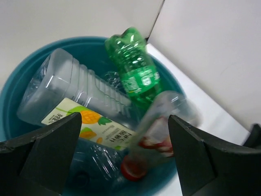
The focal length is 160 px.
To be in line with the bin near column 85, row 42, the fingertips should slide 7.0 centimeters to the left.
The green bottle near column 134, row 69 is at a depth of 23.7 centimeters.
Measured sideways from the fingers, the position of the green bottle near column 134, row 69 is 1.1 centimeters to the right.
